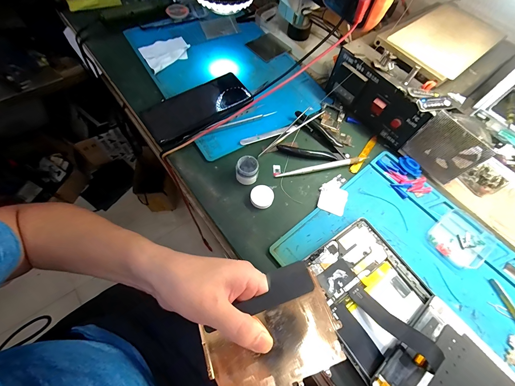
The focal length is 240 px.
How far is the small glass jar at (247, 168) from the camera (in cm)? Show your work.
Opposite edges: (247, 155), (247, 185)
True size parallel to the image plane ≈ 4.2 cm
Size in pixels = 185 - 155 = 30 px
Depth = focal length · true size / size in pixels = 240 · 4.2 / 30 = 33.6 cm
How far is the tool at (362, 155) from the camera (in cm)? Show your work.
Opposite edges: (376, 136), (351, 172)
True size parallel to the image plane ≈ 6.9 cm
Size in pixels = √((376 - 351)² + (172 - 136)²) = 44 px
Depth = focal length · true size / size in pixels = 240 · 6.9 / 44 = 37.6 cm
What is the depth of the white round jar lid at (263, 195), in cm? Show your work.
Opposite edges: (262, 184), (262, 209)
True size parallel to the image plane ≈ 3.4 cm
Size in pixels = 209 - 184 = 25 px
Depth = focal length · true size / size in pixels = 240 · 3.4 / 25 = 32.6 cm
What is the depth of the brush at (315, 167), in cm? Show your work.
Opposite edges: (274, 176), (366, 158)
True size parallel to the image plane ≈ 13.8 cm
Size in pixels = √((366 - 274)² + (176 - 158)²) = 94 px
Depth = focal length · true size / size in pixels = 240 · 13.8 / 94 = 35.2 cm
